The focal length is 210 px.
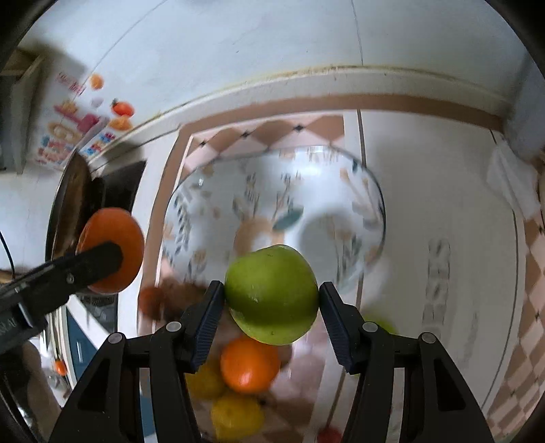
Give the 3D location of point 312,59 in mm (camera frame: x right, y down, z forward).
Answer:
(55, -229, 208)

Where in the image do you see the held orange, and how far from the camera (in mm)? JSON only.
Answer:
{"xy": [112, 239], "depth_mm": 106}

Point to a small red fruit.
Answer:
[329, 436]

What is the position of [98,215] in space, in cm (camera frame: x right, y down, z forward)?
(-11.6, -1.1, 10.6)

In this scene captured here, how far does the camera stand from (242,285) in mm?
103

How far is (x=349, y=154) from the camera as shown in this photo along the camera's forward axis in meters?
0.23

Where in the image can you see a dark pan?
[75, 198]

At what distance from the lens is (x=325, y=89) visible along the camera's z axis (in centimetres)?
24.7

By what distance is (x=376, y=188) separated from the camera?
0.591 ft

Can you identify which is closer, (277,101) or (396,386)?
(396,386)

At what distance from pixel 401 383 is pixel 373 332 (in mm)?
178

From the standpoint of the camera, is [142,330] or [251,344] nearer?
[251,344]

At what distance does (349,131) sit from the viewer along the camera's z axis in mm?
234

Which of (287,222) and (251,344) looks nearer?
(251,344)

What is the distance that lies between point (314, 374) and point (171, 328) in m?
0.18

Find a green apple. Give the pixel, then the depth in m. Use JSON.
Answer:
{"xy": [273, 296], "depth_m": 0.096}

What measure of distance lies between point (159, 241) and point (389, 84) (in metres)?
0.42

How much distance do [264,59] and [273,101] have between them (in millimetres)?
78

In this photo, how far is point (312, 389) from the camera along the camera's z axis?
0.18 metres

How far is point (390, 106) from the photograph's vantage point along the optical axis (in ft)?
0.72

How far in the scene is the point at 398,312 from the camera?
17.2 cm
